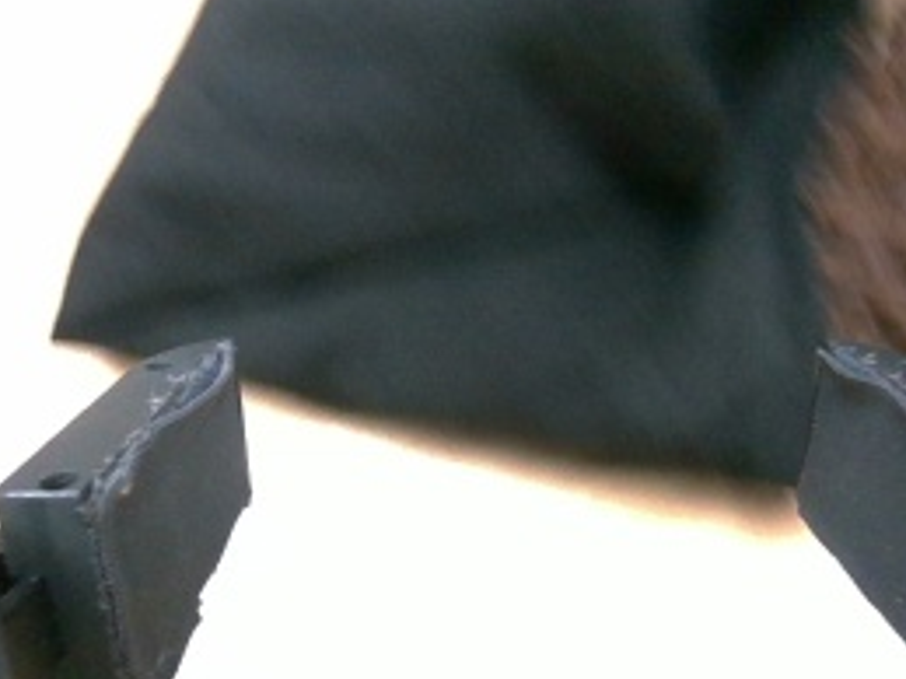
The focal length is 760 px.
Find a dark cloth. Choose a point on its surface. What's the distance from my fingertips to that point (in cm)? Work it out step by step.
Where the fingertips would meet: at (509, 373), depth ≈ 10.8 cm
Dark cloth: at (453, 197), depth ≈ 18.0 cm
Forward = object depth - fingertip depth = 18.0 - 10.8 = 7.2 cm
Right of the fingertips ≈ -1.0 cm
Down from the fingertips ≈ -4.5 cm
Total distance = √(forward² + right² + down²) = √(7.2² + (-1.0)² + (-4.5)²) = 8.5 cm
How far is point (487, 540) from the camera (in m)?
0.138
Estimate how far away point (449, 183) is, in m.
0.181
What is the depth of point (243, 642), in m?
0.131
